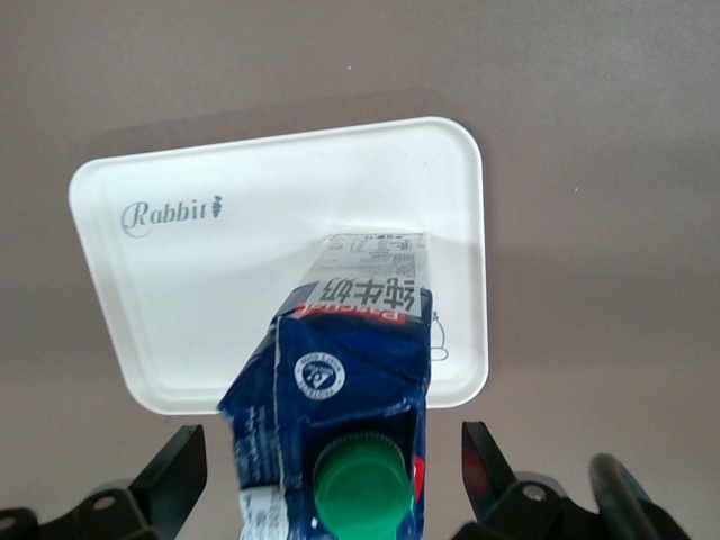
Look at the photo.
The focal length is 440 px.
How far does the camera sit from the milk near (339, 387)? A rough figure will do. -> 6 inches
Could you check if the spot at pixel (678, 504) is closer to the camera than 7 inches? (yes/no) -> no
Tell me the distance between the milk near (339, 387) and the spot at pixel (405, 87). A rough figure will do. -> 9 inches
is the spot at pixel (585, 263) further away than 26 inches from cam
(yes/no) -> no
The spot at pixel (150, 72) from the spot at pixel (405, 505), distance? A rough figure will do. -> 13 inches
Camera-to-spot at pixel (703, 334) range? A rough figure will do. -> 12 inches
